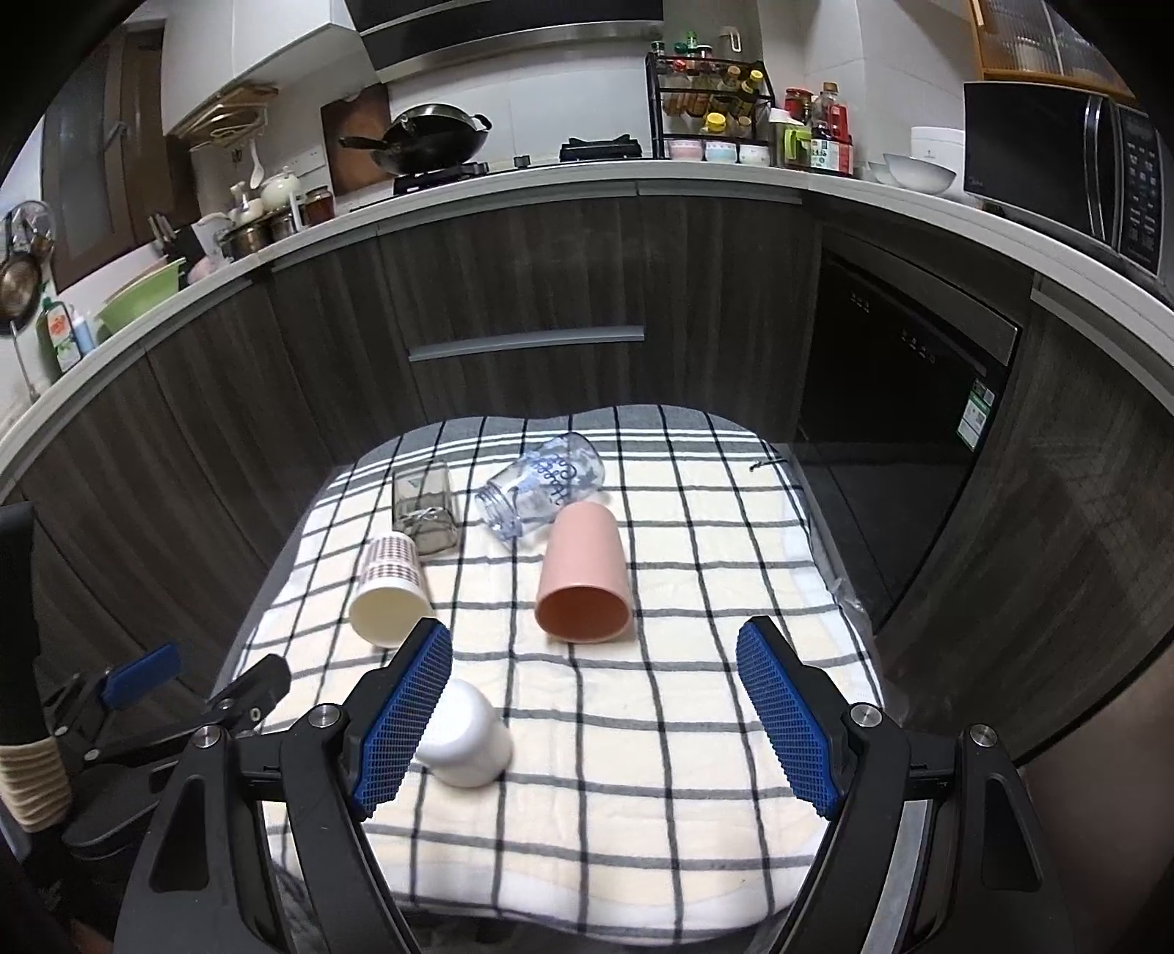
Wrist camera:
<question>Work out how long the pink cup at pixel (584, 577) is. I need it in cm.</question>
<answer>12.1 centimetres.</answer>
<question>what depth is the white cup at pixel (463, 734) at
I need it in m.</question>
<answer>0.241 metres.</answer>
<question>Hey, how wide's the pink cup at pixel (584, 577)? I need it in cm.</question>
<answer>6.5 centimetres.</answer>
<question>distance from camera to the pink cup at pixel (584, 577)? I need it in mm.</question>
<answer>320 millimetres.</answer>
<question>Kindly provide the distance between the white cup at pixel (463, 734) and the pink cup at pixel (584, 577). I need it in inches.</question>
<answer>5.5 inches.</answer>
